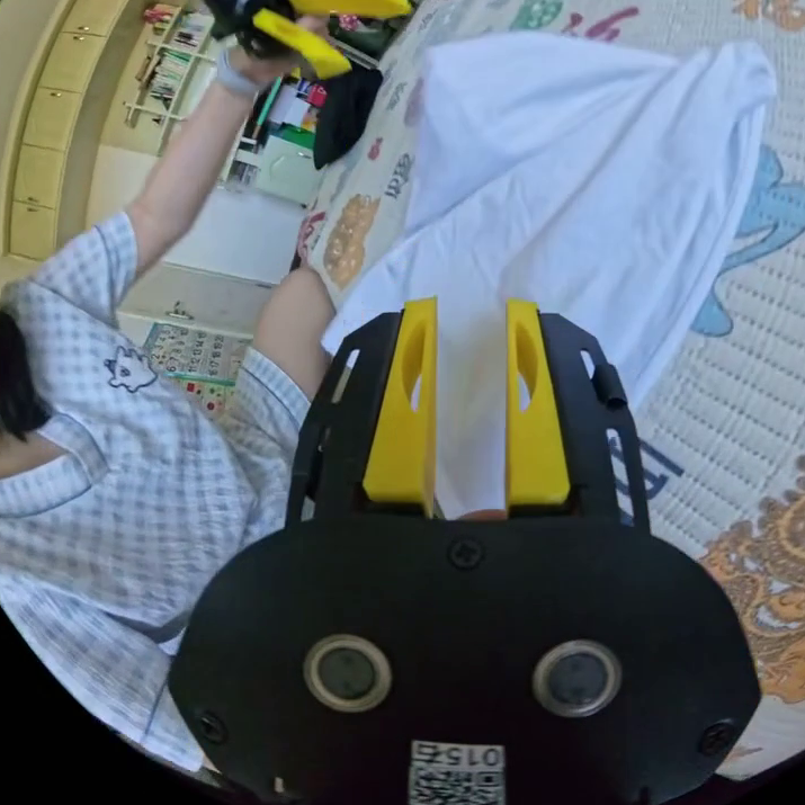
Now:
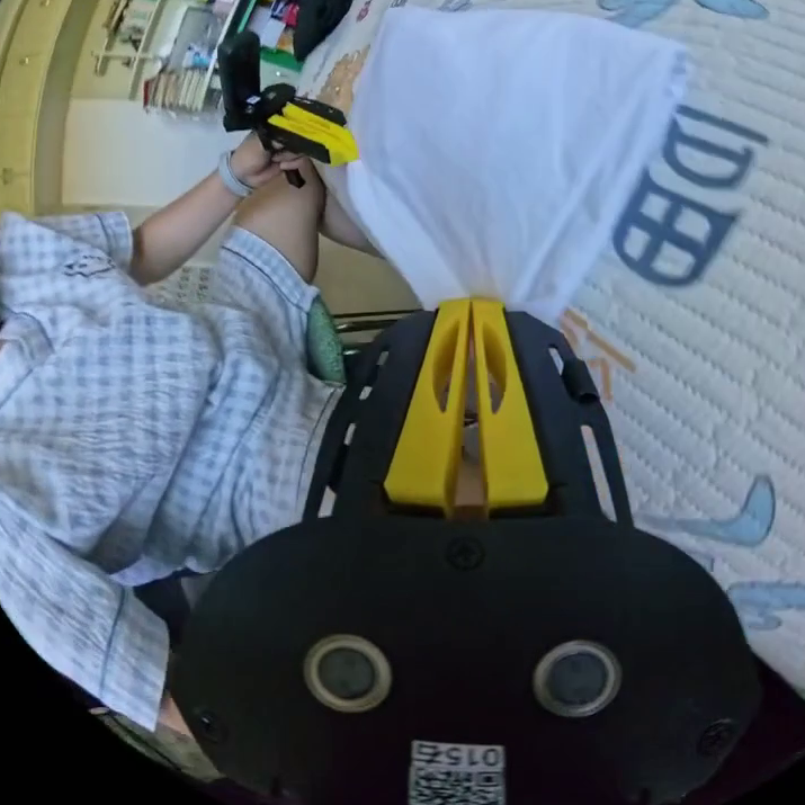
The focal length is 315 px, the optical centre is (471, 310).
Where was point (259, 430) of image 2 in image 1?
hidden
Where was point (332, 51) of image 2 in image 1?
[347, 180]
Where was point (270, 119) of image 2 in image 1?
moved
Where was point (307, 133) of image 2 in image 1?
moved
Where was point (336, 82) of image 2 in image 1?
[349, 222]
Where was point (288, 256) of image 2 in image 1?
[306, 385]
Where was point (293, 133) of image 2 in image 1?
moved
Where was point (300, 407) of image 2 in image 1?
hidden
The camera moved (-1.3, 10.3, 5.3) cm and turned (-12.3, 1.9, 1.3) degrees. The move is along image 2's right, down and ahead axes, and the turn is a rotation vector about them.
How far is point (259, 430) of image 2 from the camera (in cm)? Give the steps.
Same point in image 1: hidden, so can't triangulate
Depth by eye ≈ 23.5 cm
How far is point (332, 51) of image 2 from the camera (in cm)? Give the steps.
Same point in image 1: (347, 180)
Lens distortion: too large to triangulate
Depth by eye ≈ 41.3 cm
